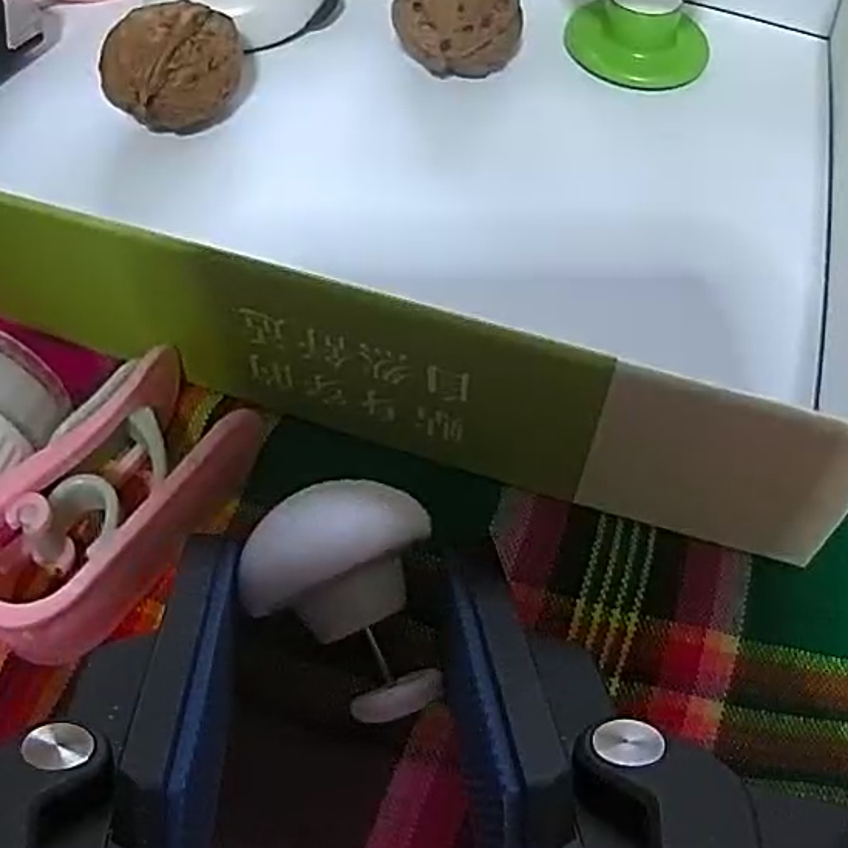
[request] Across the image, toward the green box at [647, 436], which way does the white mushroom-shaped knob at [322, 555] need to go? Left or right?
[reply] right
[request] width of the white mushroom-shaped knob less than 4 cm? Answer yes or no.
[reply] yes
